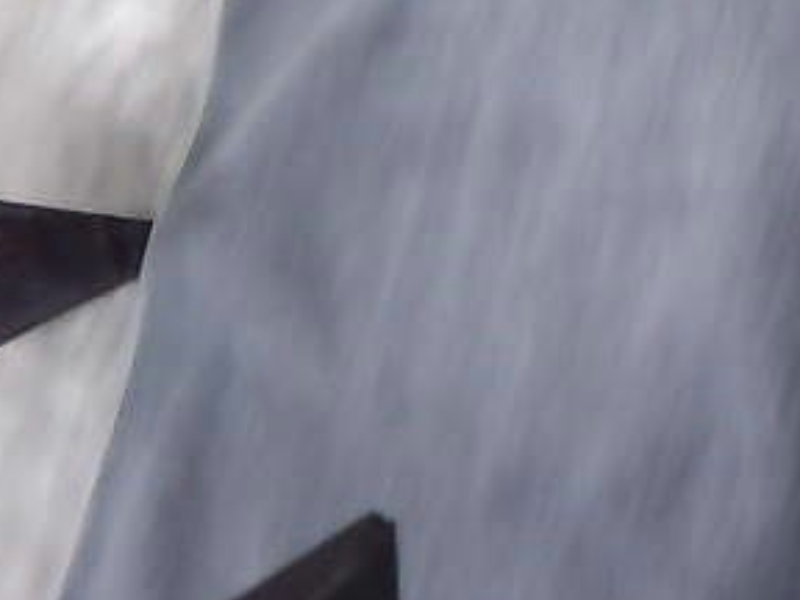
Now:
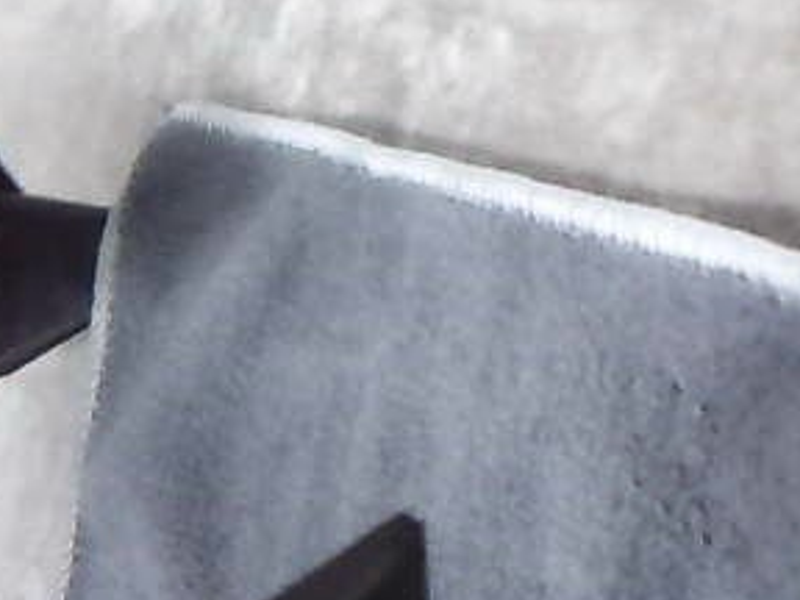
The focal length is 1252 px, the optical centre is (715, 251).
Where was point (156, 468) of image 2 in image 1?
[236, 221]
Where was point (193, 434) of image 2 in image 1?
[278, 184]
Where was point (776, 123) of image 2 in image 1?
out of view
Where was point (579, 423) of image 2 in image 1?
[711, 58]
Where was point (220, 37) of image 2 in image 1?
out of view
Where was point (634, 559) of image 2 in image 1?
[773, 141]
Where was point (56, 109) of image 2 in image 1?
out of view
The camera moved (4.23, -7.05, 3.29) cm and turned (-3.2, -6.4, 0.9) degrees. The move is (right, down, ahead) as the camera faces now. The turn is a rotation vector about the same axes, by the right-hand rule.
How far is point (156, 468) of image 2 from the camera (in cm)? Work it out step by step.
In image 1: (236, 221)
Lens distortion: small
Corrected for the turn = (236, 221) rotated by (3.2, 6.4, -0.9) degrees = (388, 159)
Disparity in y = 159 − 468 = -309 px
Pixels from centre = 159 − 251 = -92 px
Depth = (focal length × move down − pixels from centre × move ahead) / disparity = (1252 × (-7.05) − (-92) × 3.29) / (-309) = (-8826.6 − (-302.68)) / (-309) = -8523.92 / (-309) = 27.6 cm
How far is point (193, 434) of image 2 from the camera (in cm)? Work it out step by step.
In image 1: (278, 184)
Lens distortion: small
Corrected for the turn = (278, 184) rotated by (3.2, 6.4, -0.9) degrees = (427, 122)
Disparity in y = 122 − 434 = -312 px
Pixels from centre = 122 − 251 = -129 px
Depth = (focal length × move down − pixels from centre × move ahead) / disparity = (1252 × (-7.05) − (-129) × 3.29) / (-312) = (-8826.6 − (-424.41)) / (-312) = -8402.19 / (-312) = 26.9 cm
